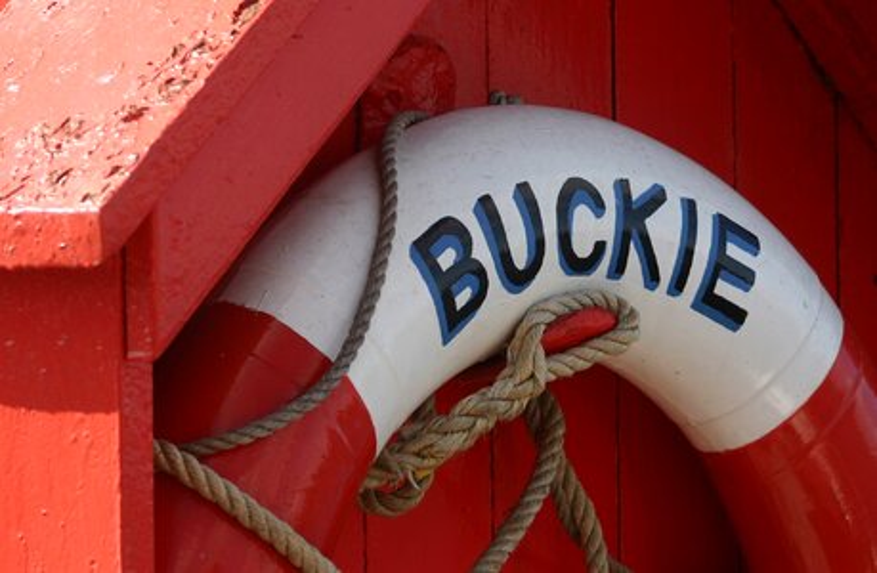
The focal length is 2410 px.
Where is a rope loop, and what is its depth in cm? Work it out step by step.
Location: (497, 396)
Opposite edges: (362, 501), (621, 298)
Apparent size = √((621 − 362)² + (501 − 298)²) = 329 px
Physical size ≈ 25.0 cm
Depth = focal length × physical size ÷ apparent size = 2410 × 25.0 ÷ 329 = 183.1 cm
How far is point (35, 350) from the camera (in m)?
1.48
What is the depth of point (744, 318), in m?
1.97
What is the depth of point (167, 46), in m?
1.50
